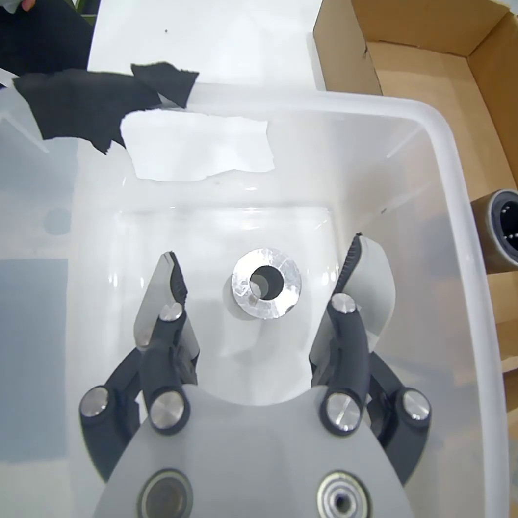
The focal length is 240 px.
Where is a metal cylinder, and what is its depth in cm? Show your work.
Location: (266, 281)
Endpoints: (265, 248), (265, 319)
Span in pixels = 319 - 248 = 71 px
Actual span ≈ 3.9 cm
Distance = focal length * actual span / span in pixels = 240 * 3.9 / 71 = 13.2 cm
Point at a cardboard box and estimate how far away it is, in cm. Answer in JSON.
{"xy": [503, 78], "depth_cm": 22.6}
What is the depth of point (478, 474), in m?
0.079
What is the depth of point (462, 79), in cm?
25.0
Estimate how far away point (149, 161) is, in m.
0.124
